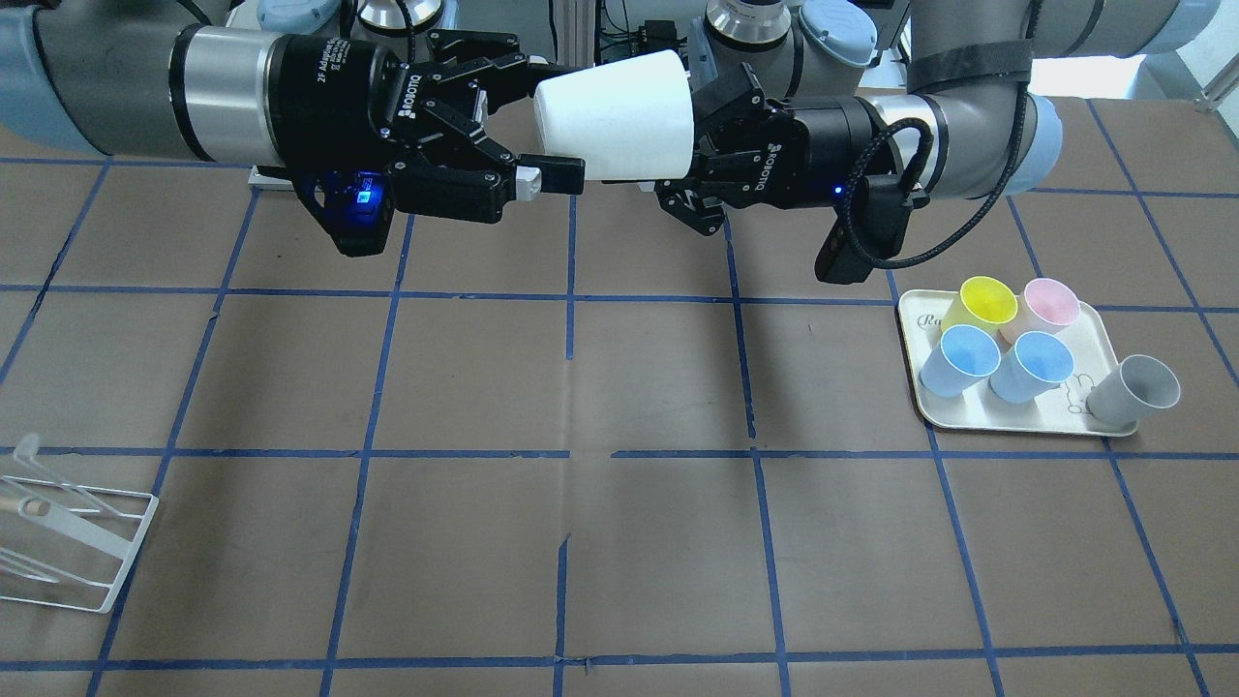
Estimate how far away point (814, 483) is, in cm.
84.5
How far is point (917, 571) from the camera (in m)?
0.801
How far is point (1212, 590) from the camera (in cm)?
80.1
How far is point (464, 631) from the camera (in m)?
0.743
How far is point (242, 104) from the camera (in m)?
0.365
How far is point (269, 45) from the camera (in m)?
0.371
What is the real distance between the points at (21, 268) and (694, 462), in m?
0.974
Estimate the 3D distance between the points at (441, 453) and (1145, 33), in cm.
78.7
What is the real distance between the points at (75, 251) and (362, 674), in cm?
75.0
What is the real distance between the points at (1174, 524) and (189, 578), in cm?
117.8
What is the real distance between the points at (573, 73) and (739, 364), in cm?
59.7
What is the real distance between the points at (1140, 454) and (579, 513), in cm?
74.1
